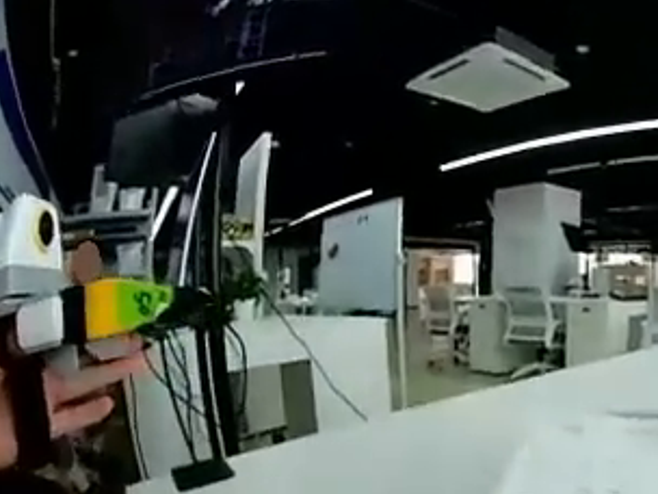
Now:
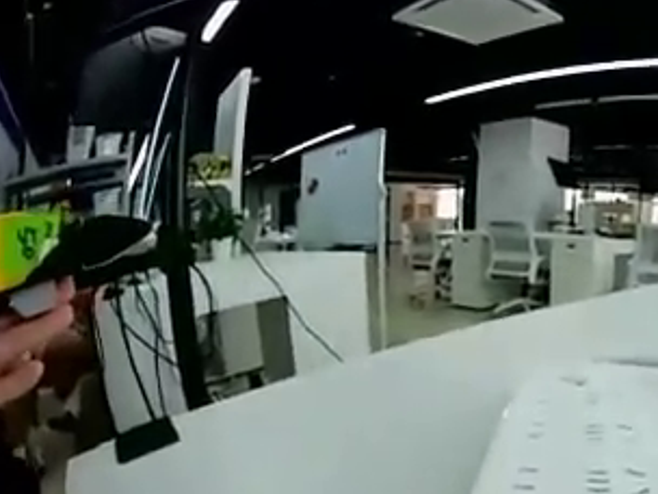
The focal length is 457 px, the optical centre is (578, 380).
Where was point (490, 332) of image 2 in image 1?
[503, 393]
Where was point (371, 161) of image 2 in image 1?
[389, 228]
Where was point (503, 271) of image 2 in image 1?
[520, 336]
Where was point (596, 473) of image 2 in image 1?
[576, 491]
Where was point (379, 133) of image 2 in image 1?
[397, 201]
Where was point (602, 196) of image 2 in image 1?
[616, 258]
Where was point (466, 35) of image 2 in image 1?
[477, 103]
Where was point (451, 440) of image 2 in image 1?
[467, 479]
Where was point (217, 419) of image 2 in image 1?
[261, 462]
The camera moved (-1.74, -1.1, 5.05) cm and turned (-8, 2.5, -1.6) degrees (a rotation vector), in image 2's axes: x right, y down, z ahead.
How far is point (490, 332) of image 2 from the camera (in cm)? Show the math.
Match in image 1: (503, 393)
Lens distortion: small
Without the rotation = (503, 393) rotated by (8, -2.5, 1.6) degrees = (482, 326)
Parallax in x = 482 - 490 = -8 px, too small to triangulate
Depth ≈ 49.6 cm
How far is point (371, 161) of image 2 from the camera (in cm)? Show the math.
Match in image 1: (389, 228)
Lens distortion: too large to triangulate
Depth ≈ 193.9 cm
